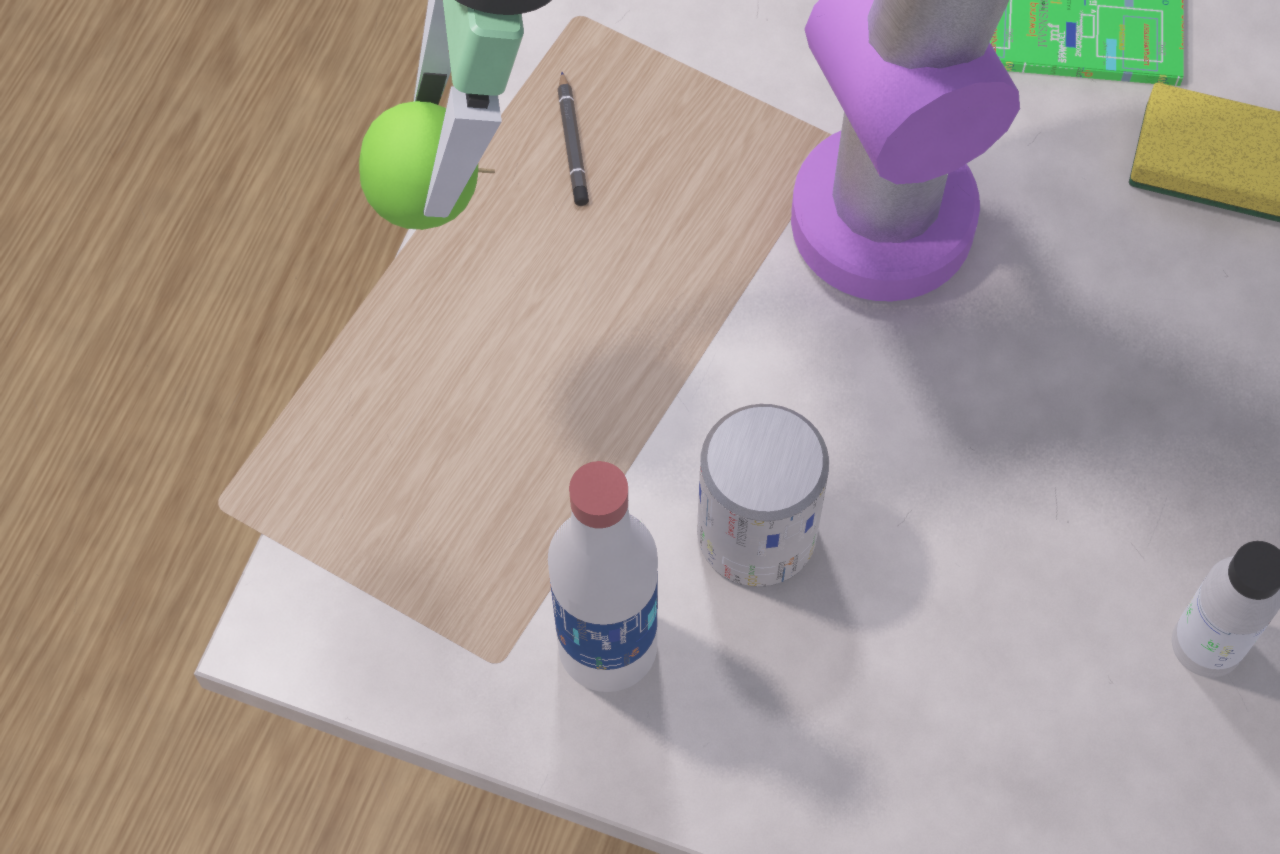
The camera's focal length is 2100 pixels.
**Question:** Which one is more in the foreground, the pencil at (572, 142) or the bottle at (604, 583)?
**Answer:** Should be the bottle.

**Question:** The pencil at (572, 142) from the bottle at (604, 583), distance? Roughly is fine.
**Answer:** Close to 41 centimeters.

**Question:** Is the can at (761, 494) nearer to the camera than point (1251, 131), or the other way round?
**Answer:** The can at (761, 494).

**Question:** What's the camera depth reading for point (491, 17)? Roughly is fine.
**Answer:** 98 centimeters, roughly.

